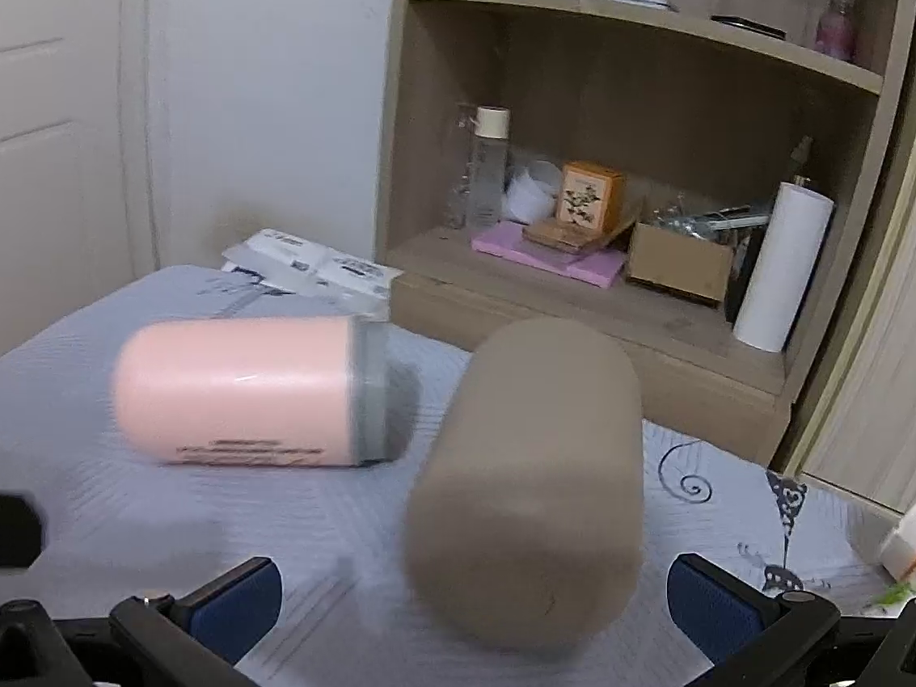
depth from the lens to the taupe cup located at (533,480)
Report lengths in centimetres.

15.9 centimetres

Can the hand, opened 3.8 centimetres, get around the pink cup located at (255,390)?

no

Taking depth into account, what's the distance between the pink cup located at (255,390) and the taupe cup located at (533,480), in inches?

4.5 inches

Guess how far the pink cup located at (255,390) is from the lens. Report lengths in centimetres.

21.1 centimetres

